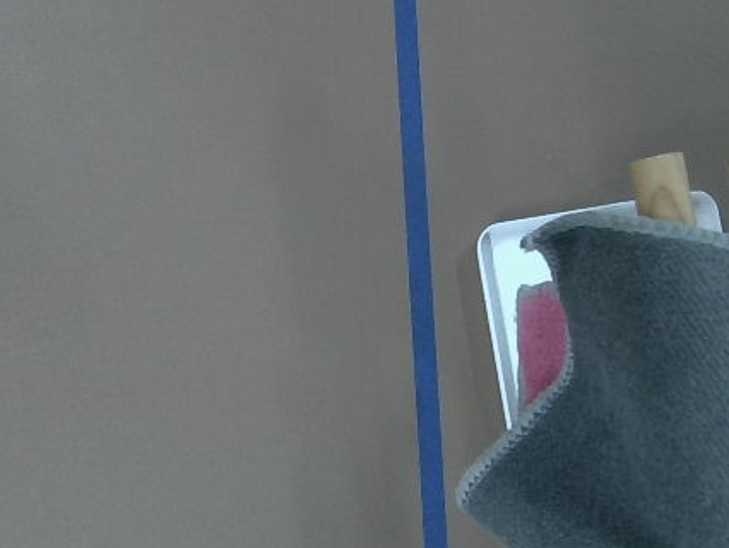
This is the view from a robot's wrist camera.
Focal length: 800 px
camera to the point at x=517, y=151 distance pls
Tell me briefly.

Depth: 34.9 centimetres.

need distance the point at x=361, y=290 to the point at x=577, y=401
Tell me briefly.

Just about 12.0 centimetres.

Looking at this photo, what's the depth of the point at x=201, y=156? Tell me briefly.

Roughly 35.1 centimetres.

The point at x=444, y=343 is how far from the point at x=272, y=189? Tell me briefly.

10.0 centimetres

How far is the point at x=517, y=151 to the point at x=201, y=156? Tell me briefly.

Close to 13.9 centimetres.

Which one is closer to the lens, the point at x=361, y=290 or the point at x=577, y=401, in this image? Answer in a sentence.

The point at x=577, y=401 is the nearer one.

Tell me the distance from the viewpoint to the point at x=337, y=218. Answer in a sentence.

It's 34.8 centimetres away.

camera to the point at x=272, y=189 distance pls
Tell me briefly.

Estimated at 35.0 centimetres.

